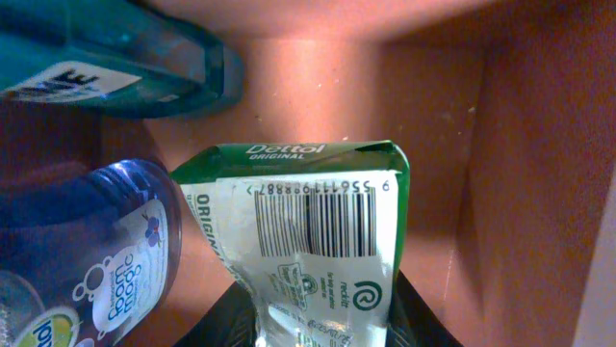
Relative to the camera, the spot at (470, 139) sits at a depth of 5.7 in.
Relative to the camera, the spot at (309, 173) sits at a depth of 2.4 in.
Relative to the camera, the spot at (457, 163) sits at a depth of 5.8 in.
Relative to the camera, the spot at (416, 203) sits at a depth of 6.0 in.
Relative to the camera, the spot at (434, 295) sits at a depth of 6.3 in.
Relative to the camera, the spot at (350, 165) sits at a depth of 2.5 in.
